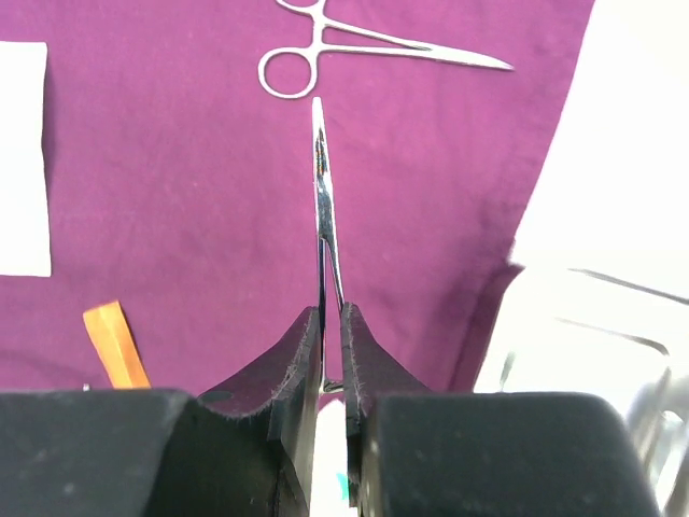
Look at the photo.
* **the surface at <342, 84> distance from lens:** 207 mm.
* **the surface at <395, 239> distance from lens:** 220 mm.
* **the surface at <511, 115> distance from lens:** 212 mm.
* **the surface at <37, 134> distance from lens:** 202 mm.
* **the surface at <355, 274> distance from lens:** 222 mm.
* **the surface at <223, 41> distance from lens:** 203 mm.
